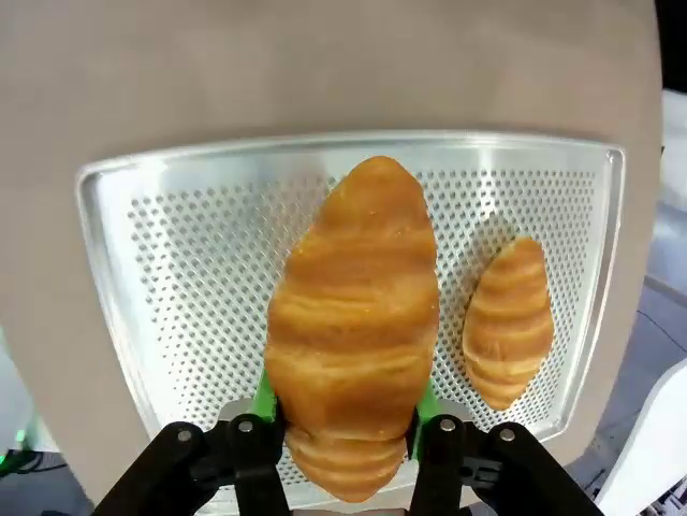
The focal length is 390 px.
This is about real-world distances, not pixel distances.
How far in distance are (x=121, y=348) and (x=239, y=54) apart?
0.669ft

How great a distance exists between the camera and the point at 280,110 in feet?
0.70

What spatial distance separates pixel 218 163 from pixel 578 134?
10.45 inches

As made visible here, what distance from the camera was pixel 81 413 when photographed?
9.79 inches

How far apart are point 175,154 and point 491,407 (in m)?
0.30

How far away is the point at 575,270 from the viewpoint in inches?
11.87

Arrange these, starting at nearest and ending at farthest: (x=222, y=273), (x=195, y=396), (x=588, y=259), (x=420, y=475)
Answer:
(x=420, y=475) → (x=222, y=273) → (x=195, y=396) → (x=588, y=259)

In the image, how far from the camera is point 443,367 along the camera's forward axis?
300 mm

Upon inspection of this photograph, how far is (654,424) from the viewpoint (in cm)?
46.9

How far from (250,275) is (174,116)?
0.359 ft

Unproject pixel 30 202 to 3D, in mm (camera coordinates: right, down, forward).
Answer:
(-206, -41, 192)

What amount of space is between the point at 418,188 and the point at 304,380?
0.06 meters

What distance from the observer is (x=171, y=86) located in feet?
0.64

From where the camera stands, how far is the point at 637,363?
173.7 centimetres

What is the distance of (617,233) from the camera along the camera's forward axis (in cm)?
28.5

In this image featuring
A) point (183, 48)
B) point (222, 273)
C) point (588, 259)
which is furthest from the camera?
point (588, 259)

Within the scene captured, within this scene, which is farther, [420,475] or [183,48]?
[183,48]

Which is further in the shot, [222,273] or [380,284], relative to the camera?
[222,273]

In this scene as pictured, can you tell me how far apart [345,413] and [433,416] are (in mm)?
26

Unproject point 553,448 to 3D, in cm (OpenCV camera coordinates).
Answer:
(25.5, 22.4, 39.2)

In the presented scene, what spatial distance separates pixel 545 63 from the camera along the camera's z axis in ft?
0.77

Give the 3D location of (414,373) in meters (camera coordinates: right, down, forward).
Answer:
(0.020, 0.031, 0.108)

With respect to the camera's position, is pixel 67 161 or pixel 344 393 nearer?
pixel 344 393
